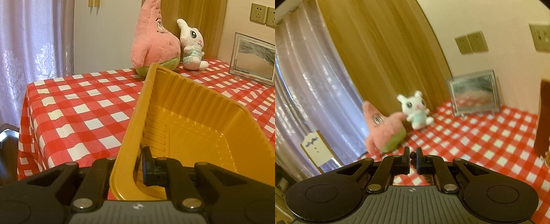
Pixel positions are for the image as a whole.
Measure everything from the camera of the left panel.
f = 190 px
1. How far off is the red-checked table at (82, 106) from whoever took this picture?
Somewhere near 363 millimeters.
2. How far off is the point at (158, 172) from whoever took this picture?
Somewhere near 94 millimeters.
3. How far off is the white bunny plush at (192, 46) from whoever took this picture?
Somewhere near 600 millimeters.
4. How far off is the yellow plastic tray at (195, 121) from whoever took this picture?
Somewhere near 337 millimeters.
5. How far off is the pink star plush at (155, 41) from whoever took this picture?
Somewhere near 476 millimeters.
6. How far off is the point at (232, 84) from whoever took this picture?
Somewhere near 589 millimeters.
